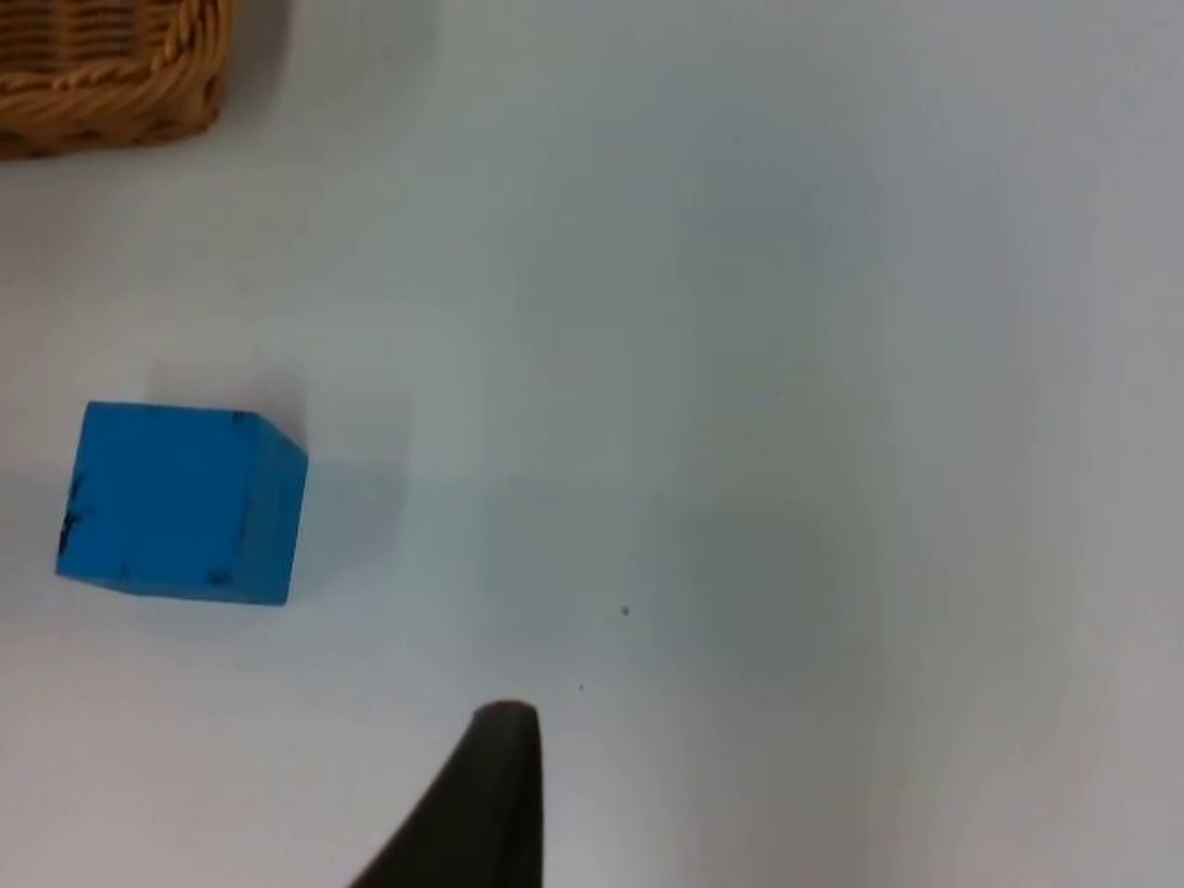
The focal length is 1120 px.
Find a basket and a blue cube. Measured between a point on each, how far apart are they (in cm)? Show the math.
Basket: pixel (113, 82), depth ≈ 31.9 cm
Blue cube: pixel (174, 505), depth ≈ 30.7 cm
Difference in the image plane ≈ 12.1 cm
Depth difference = 31.9 - 30.7 = 1.2 cm
Distance = √(difference in the image plane² + depth difference²) = √(12.1² + 1.2²) = 12.2 cm
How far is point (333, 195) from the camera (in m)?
0.38
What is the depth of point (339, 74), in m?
0.39
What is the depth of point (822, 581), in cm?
34.4
